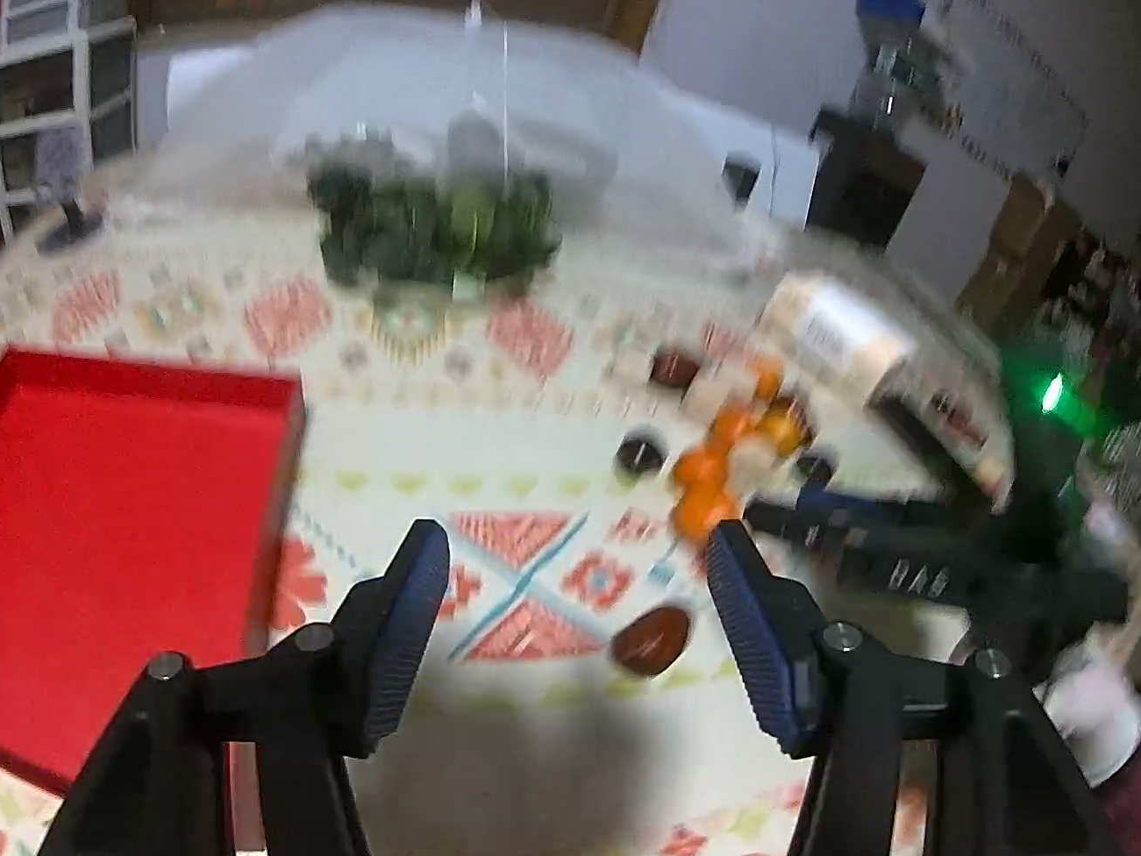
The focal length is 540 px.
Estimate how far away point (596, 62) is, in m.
0.521
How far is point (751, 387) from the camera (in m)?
0.371
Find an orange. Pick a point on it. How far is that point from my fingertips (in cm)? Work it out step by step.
Where the fingertips would meet: at (577, 529), depth ≈ 13.1 cm
Orange: at (704, 507), depth ≈ 27.6 cm
Ahead = object depth - fingertip depth = 27.6 - 13.1 = 14.5 cm
Right of the fingertips ≈ 6.7 cm
Down from the fingertips ≈ 2.8 cm
Straight-line distance = √(ahead² + right² + down²) = √(14.5² + 6.7² + 2.8²) = 16.2 cm
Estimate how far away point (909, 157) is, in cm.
137.4
